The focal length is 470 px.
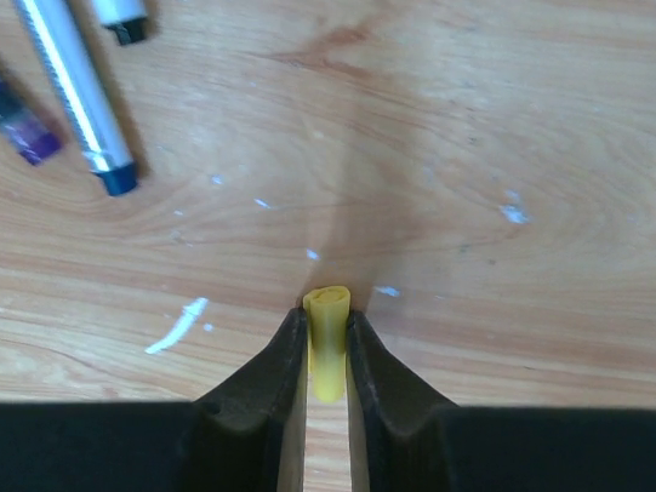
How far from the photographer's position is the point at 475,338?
0.498 feet

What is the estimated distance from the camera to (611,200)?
0.414ft

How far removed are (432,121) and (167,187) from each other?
2.92 inches

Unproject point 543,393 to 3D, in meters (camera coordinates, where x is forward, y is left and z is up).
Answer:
(0.161, -0.075, -0.051)

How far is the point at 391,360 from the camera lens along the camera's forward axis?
0.333 feet

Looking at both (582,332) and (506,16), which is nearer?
(506,16)

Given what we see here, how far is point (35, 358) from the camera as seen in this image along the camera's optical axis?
6.66 inches

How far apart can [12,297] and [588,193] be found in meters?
0.181

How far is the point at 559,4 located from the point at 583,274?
0.244 feet

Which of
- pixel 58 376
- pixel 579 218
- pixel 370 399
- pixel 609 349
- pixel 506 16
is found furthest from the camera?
pixel 58 376

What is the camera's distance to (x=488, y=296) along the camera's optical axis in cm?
14.4

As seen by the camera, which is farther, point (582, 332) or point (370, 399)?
point (582, 332)

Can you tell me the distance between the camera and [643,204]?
12.6cm

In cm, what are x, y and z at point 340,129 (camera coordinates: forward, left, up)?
(12.2, -0.3, 3.0)

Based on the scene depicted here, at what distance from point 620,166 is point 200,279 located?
123 millimetres

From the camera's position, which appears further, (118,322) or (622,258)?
(118,322)

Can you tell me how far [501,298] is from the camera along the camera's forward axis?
5.66 inches

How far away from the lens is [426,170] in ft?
0.413

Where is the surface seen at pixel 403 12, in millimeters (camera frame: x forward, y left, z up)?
(108, -17, 53)

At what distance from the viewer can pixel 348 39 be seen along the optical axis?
0.112 m

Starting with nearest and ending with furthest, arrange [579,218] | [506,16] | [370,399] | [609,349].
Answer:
[370,399] → [506,16] → [579,218] → [609,349]

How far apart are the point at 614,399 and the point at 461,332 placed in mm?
63
